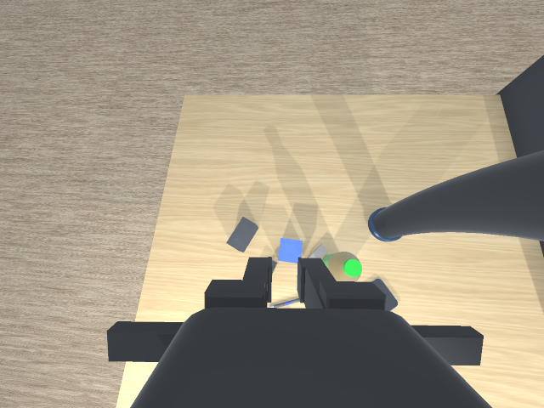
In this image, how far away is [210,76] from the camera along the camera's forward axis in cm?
192.6

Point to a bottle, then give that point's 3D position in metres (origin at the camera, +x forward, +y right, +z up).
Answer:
(340, 266), at (0.405, 0.130, -0.118)

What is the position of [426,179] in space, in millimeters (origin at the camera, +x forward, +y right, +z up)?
(604, 435, 68)

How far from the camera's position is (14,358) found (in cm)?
139.2

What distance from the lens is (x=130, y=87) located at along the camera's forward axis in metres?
1.960

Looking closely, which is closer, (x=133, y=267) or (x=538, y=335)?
(x=538, y=335)

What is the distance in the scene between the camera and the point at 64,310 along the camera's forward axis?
4.765ft

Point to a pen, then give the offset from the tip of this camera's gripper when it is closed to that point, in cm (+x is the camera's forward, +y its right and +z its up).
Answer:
(285, 303), offset (40.0, 2.5, -20.6)

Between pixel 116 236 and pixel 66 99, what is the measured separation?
1479mm

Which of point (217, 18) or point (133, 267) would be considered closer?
point (133, 267)

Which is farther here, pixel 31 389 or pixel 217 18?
pixel 217 18

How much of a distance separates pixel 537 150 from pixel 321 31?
204.7 cm

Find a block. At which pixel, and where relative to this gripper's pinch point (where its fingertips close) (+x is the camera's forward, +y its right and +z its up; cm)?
[242, 235], offset (40.5, -8.2, -3.5)

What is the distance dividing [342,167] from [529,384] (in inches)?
24.78

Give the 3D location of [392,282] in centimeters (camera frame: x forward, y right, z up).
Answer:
(53.7, 30.2, -19.7)

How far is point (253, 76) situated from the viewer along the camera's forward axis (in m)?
1.889

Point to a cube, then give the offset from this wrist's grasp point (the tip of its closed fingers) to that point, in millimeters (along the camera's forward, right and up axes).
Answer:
(290, 250), offset (389, 37, -70)

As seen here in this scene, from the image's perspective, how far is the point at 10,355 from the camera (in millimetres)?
1398

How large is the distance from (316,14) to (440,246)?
2.437 m

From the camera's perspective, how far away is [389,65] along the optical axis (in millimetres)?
1814

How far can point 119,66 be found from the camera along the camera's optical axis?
2044mm
